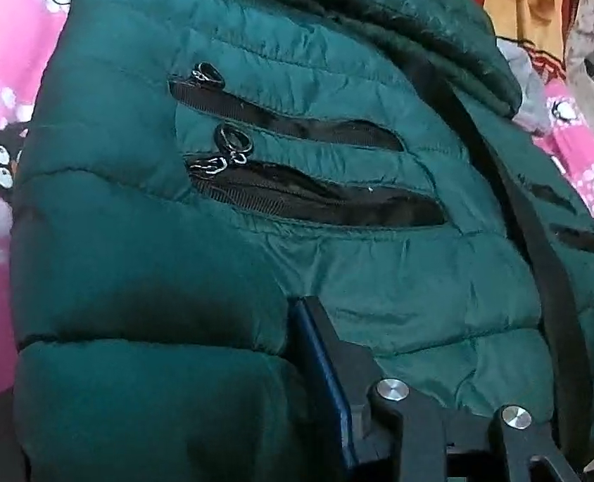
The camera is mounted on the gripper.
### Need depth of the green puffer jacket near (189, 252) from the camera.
9.6 cm.

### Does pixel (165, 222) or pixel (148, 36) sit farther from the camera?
Pixel (148, 36).

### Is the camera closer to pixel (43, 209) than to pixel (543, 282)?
Yes.

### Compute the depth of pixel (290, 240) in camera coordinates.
12.8 cm.

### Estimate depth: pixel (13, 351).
9.6 cm.

